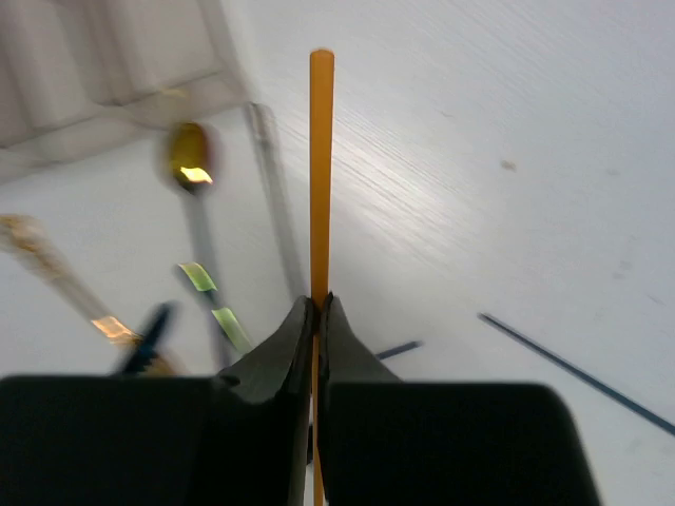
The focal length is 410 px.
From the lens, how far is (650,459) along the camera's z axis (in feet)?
1.000

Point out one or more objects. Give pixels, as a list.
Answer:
- copper-orange chopstick (321, 158)

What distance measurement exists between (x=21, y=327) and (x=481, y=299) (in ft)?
1.116

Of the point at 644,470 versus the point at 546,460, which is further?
the point at 644,470

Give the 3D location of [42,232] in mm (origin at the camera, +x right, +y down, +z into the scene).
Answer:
(-215, -20, 297)

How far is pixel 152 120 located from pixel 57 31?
0.291 feet

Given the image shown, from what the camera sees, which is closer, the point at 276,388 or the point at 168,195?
the point at 276,388

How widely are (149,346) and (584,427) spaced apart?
329mm

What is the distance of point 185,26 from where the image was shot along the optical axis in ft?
0.918

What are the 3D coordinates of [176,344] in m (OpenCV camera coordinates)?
(-0.119, 0.063, 0.303)

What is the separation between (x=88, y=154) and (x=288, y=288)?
17.1 centimetres

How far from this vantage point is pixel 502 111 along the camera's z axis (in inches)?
11.07

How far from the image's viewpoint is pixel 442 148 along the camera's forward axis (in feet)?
0.934

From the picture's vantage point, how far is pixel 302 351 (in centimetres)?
9.5

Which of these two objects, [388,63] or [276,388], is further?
[388,63]

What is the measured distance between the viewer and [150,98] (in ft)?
0.935

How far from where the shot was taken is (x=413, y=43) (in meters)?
0.278

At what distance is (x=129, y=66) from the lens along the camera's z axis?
28.3 centimetres
